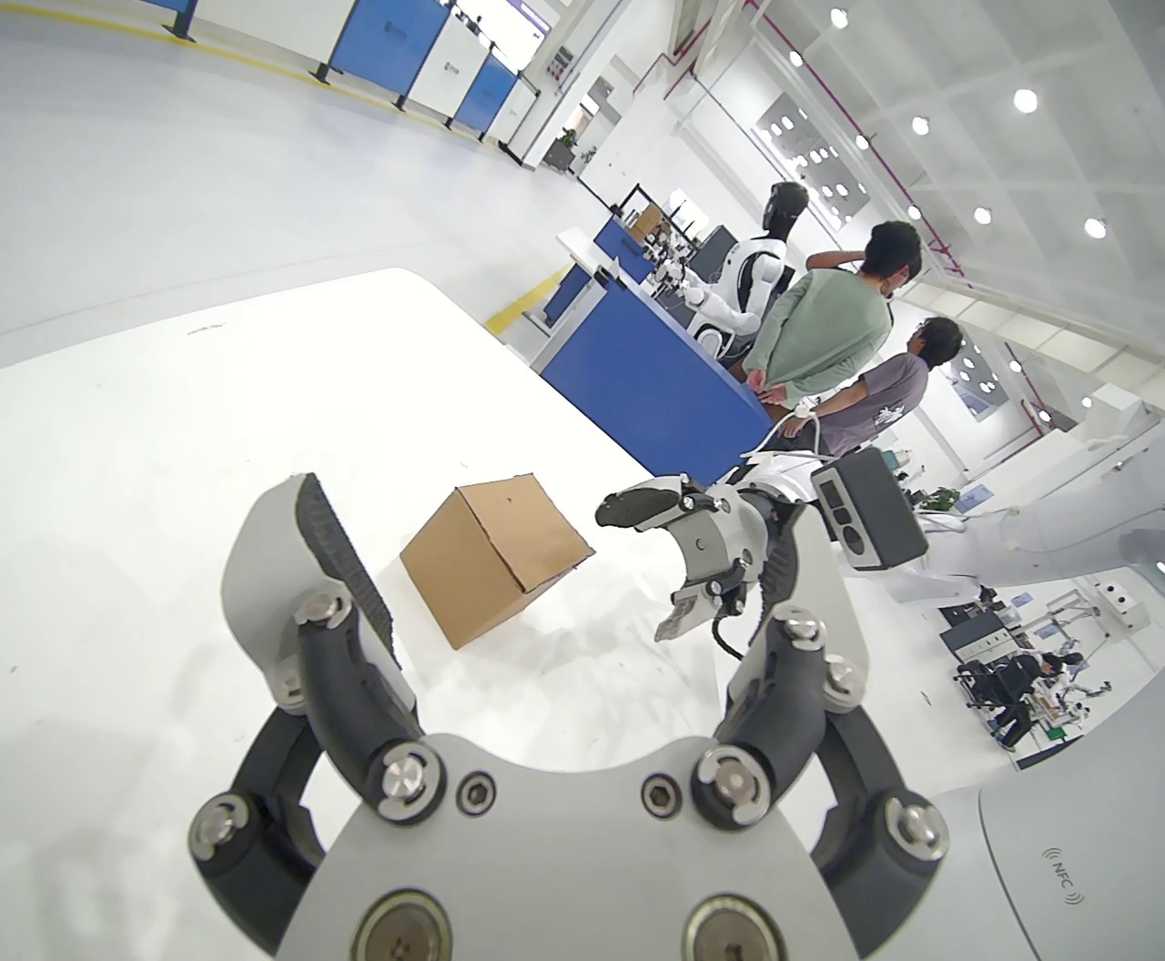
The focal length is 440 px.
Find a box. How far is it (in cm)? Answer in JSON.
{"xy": [499, 541], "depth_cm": 27.0}
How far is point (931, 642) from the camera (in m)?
4.912
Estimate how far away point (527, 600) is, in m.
0.291
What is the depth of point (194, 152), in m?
1.625
